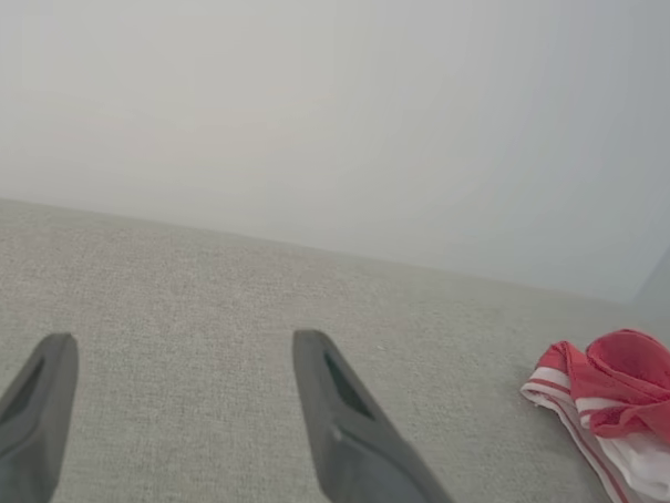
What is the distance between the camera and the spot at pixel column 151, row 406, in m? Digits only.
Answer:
0.262
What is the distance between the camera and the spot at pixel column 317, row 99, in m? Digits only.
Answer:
0.653
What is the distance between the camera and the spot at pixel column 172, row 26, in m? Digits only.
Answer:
0.576
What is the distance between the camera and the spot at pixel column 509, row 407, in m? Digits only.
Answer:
0.354
